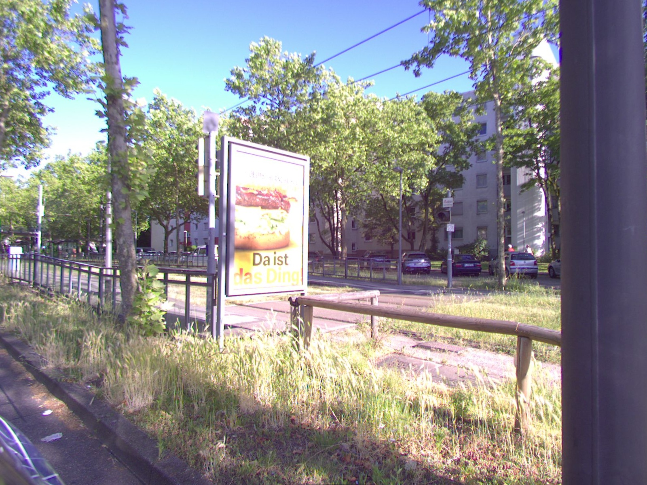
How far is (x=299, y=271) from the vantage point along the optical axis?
5.81 metres

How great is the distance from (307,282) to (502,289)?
9.83 meters

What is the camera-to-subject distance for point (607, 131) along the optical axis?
5.26 ft

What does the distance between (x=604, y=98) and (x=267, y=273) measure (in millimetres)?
4417

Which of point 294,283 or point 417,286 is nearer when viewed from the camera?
point 294,283

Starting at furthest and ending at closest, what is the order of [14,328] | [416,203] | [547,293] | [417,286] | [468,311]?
[416,203] → [417,286] → [547,293] → [468,311] → [14,328]

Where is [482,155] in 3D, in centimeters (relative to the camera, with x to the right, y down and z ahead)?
(1743, -922, 4365)

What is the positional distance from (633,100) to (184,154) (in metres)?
29.4

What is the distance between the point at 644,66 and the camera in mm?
1524

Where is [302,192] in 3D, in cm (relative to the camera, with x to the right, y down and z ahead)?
(-31, -70, 589)

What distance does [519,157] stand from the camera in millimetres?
29728

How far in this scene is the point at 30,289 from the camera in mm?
11930

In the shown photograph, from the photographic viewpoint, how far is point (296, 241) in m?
5.81

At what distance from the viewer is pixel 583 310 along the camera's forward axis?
8.96 m

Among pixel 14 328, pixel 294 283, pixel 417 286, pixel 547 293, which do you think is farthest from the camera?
pixel 417 286

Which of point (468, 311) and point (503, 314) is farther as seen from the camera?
point (468, 311)

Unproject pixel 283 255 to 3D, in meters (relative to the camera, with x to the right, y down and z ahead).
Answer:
(-0.56, 0.17, 5.60)

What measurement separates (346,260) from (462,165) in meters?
24.6

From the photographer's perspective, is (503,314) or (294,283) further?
(503,314)

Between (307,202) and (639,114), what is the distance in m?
4.63

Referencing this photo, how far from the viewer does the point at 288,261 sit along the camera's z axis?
224 inches

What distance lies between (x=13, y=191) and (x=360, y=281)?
68.5 m

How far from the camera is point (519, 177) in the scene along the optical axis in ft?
121
